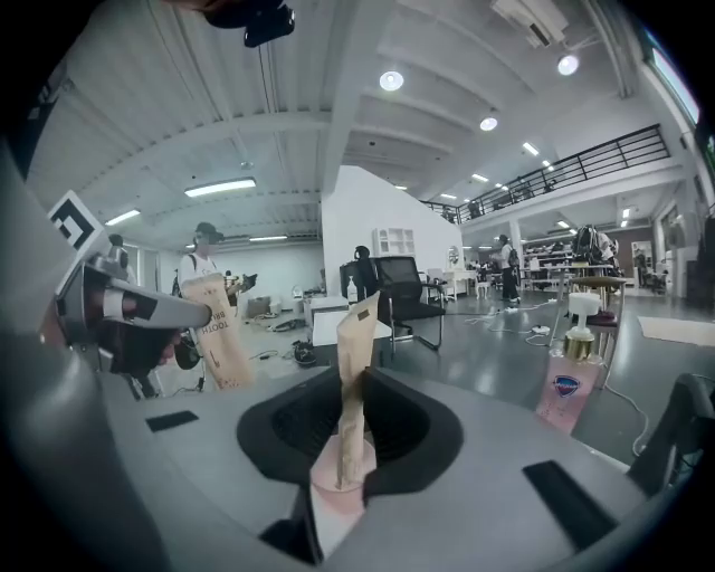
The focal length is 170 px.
Question: From where this photo was taken, how far away is the spot at pixel <419, 323>, in feet? Round it.
Answer: About 8 feet.

Question: So how far away from us is the spot at pixel <293, 196> in this picture, in feet? Round it.
Answer: 10 feet from the camera.

Question: Find the depth of the spot at pixel <251, 209>. Report lengths in feet. Round it.
Answer: The camera is 11 feet from the spot at pixel <251, 209>.

Question: Compute the depth of the spot at pixel <434, 169> in camera coordinates. Report lengths in feet. Round it.
Answer: I'd say 20 feet.

